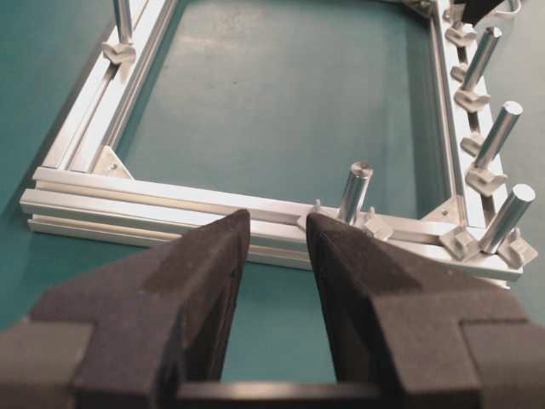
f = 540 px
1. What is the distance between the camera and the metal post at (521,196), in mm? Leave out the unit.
287
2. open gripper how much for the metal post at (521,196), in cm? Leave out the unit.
1.2
